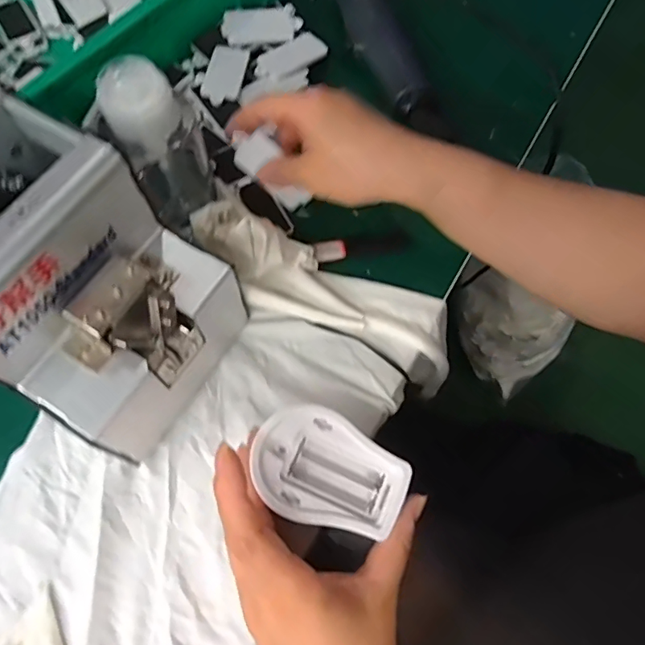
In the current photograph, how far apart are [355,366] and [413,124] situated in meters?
0.204

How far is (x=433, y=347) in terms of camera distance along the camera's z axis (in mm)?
373

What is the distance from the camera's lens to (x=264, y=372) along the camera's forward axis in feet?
1.166

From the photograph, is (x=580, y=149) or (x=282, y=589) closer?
(x=282, y=589)

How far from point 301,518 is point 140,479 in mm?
120

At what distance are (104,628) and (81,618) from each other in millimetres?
16

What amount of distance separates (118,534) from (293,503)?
0.123m

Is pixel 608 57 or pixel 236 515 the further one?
pixel 608 57

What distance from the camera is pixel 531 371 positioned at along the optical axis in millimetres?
1027

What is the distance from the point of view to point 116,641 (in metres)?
0.294

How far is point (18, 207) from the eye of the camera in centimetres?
24.3

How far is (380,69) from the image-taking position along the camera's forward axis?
43.8 cm

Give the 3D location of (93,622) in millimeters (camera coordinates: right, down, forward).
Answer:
(-132, 173, 294)

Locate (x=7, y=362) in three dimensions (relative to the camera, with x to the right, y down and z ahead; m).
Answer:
(-0.161, 0.020, 0.259)

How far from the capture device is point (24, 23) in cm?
48.3

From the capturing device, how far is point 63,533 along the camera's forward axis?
1.046ft

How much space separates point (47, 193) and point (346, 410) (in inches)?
8.62

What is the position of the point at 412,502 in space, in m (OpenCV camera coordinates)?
(0.051, 0.103, 0.290)

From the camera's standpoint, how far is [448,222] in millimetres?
339

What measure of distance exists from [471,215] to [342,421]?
0.156 m

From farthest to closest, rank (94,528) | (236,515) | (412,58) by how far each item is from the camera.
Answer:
(412,58) > (94,528) > (236,515)

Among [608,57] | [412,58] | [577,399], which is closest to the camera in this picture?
[412,58]

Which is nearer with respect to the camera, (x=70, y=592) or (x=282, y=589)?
(x=282, y=589)
